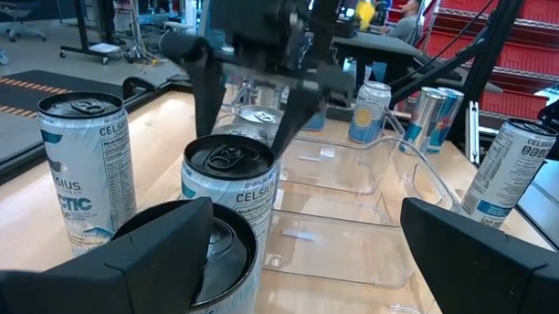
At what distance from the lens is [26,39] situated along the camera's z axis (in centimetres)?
448.5

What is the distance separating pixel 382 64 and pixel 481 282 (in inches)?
51.08

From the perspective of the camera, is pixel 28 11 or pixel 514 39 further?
pixel 28 11

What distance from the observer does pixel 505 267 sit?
0.06m

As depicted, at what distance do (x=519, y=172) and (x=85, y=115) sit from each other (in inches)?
18.49

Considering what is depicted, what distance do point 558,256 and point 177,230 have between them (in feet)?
0.29

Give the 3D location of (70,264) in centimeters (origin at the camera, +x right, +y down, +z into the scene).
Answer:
(-4.1, 2.1, 5.8)

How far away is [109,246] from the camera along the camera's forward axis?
0.215 feet

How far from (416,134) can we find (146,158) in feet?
1.75

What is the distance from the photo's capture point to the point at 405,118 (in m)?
0.79

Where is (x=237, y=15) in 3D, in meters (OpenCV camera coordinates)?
(-0.030, -0.103, 0.217)

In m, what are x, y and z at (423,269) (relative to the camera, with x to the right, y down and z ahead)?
(0.046, 0.036, 0.093)

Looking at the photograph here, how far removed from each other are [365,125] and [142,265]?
61.6cm

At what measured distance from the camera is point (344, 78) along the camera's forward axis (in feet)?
0.82

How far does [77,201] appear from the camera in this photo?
248 mm

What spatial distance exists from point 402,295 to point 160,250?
0.31 m

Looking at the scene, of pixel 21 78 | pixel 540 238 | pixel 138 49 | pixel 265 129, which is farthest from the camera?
pixel 138 49

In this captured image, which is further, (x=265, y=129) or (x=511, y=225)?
(x=511, y=225)

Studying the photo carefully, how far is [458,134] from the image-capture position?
71.4 centimetres

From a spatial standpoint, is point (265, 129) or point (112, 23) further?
point (112, 23)

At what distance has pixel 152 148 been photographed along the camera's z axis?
50.7 cm

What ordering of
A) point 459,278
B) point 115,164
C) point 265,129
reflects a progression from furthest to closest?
point 265,129
point 115,164
point 459,278

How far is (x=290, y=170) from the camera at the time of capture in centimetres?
50.0
